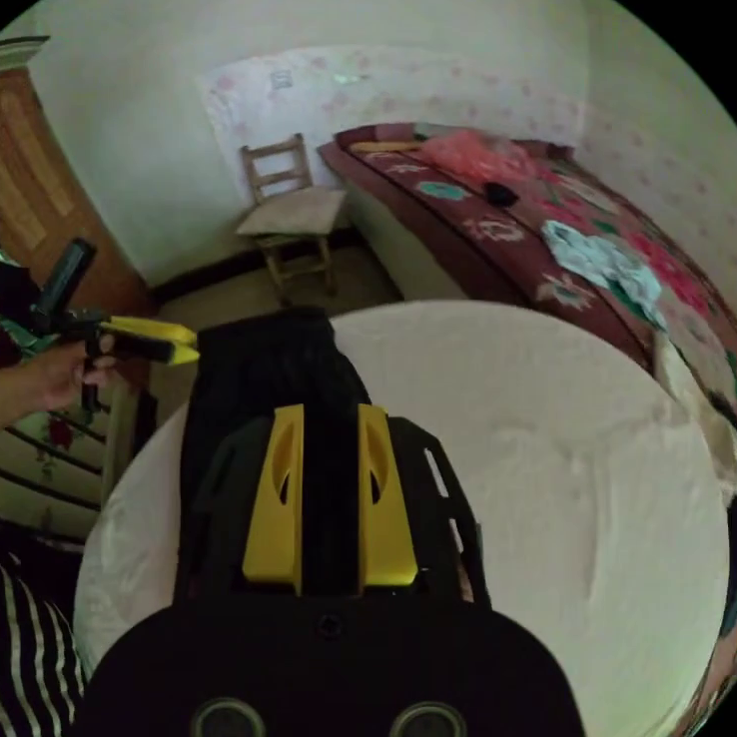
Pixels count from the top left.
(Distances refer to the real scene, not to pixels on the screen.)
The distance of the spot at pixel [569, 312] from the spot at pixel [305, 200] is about 1.54 m.
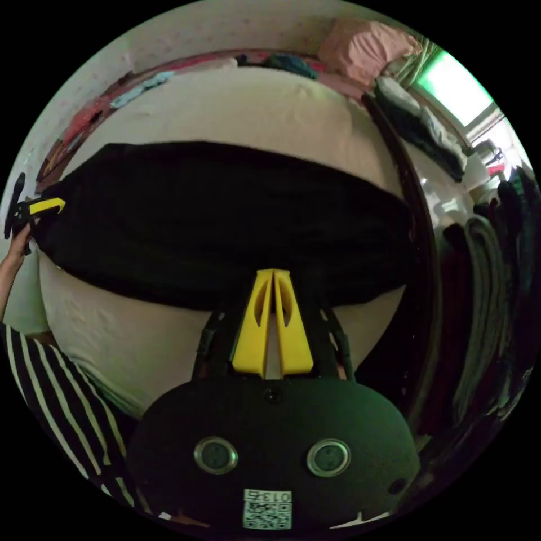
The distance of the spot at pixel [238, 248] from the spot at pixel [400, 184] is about 0.39 m.
